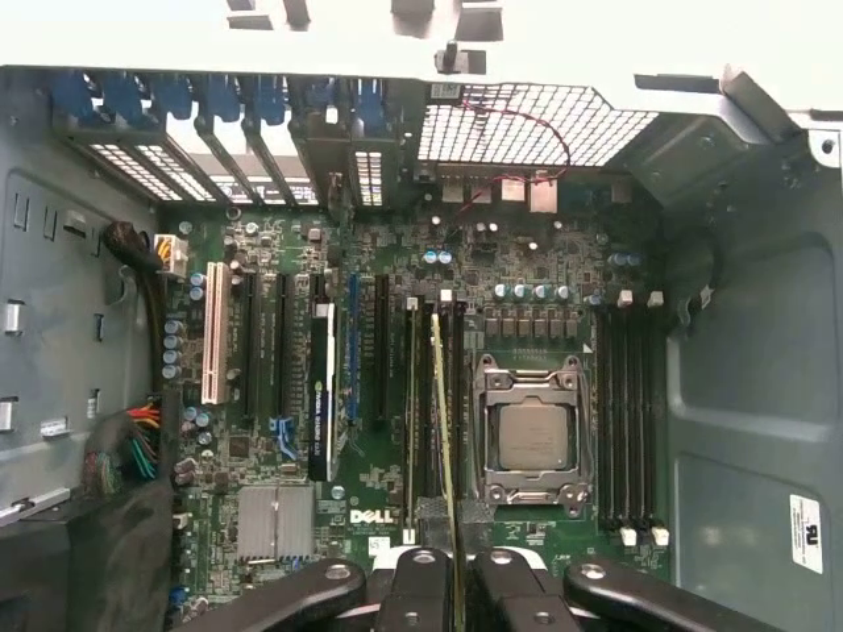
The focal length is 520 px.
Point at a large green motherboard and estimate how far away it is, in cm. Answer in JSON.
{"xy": [528, 279], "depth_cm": 34.2}
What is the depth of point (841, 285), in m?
0.213
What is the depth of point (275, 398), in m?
0.322
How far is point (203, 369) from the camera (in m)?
0.310
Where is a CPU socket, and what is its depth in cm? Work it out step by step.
Pixel: (531, 414)
Opposite edges: (532, 370), (532, 503)
Span in pixels = 503 - 370 = 133 px
Actual span: about 8.3 cm
Depth = focal length * actual span / span in pixels = 520 * 8.3 / 133 = 32.5 cm
